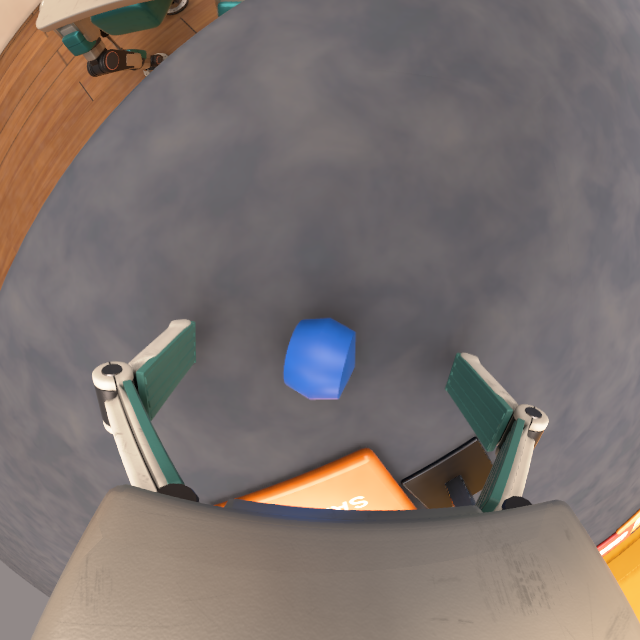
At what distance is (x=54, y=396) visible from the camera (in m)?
0.20

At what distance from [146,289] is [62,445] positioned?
20.6 centimetres

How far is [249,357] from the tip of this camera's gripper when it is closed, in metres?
0.05

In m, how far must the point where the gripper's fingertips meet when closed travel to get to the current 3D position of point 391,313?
0.04

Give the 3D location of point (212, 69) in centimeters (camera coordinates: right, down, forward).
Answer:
(-5.9, -13.6, 13.1)

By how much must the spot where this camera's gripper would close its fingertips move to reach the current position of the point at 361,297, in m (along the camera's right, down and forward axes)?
(0.019, -0.033, 0.007)

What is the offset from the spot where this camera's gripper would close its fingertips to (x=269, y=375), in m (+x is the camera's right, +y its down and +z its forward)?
(-0.035, 0.014, 0.023)

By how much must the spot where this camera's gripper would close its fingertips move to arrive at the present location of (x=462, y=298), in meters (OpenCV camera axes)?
(0.081, -0.033, 0.007)

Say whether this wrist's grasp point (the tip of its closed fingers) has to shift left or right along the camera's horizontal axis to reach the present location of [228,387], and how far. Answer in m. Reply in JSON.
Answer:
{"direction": "left", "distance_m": 0.063}

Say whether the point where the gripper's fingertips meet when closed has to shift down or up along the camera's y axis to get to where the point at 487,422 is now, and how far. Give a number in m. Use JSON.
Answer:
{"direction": "down", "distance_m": 0.027}

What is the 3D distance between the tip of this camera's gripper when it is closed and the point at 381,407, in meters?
0.06

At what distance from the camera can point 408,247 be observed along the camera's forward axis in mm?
168

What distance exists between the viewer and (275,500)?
0.713 feet

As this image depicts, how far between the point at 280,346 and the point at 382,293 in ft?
0.22

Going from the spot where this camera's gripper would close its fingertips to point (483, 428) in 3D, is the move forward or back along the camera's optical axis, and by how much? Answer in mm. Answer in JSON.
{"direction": "back", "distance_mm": 39}

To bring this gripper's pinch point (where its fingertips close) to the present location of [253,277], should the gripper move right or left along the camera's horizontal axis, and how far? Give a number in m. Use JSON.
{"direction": "left", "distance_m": 0.040}

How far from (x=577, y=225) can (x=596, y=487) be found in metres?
0.35

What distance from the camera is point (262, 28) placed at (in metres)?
0.12

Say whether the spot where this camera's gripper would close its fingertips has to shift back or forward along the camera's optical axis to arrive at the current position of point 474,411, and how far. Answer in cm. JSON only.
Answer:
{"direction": "back", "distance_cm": 3.0}

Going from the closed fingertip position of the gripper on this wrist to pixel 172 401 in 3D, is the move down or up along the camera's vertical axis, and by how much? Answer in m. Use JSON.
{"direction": "down", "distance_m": 0.036}
